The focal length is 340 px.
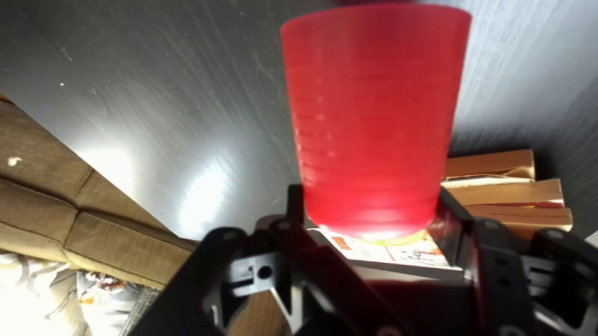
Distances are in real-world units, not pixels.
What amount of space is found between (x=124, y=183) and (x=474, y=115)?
0.423m

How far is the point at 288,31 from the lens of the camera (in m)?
0.118

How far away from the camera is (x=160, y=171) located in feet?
1.322

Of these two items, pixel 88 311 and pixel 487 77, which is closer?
pixel 487 77

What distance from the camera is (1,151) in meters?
1.140

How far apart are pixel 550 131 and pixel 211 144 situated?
0.883ft

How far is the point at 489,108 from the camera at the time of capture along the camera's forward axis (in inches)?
8.65

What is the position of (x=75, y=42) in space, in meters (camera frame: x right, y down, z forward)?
(-0.161, -0.091, 0.244)

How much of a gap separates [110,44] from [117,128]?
0.388 ft

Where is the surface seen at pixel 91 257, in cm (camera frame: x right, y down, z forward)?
(-66.1, 27.6, 107.8)

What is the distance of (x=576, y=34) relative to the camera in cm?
16.9

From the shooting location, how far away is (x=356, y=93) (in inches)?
4.28

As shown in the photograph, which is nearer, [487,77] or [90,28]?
[487,77]

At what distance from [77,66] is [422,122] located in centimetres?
27.2

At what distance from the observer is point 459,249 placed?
5.20 inches

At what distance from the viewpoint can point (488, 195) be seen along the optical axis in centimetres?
25.3

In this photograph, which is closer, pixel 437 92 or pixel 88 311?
pixel 437 92

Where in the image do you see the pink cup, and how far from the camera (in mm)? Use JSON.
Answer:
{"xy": [376, 112], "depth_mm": 110}
